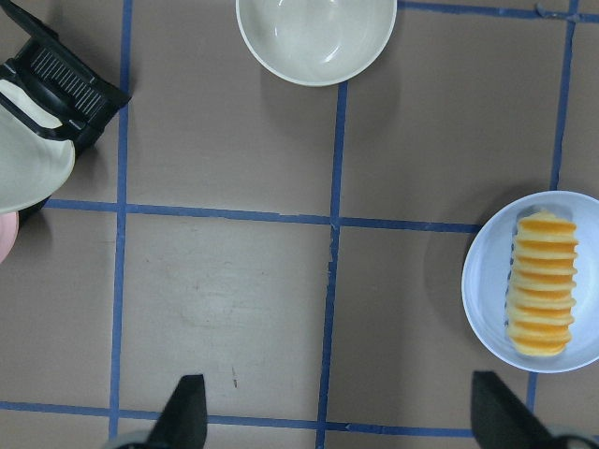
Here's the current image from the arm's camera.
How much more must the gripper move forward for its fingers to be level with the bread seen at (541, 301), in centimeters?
29.2
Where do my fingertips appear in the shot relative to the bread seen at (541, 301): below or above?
below
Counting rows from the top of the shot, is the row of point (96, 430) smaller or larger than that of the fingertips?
larger
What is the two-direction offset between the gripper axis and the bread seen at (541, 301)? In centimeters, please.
right 23.6 / down 5.5
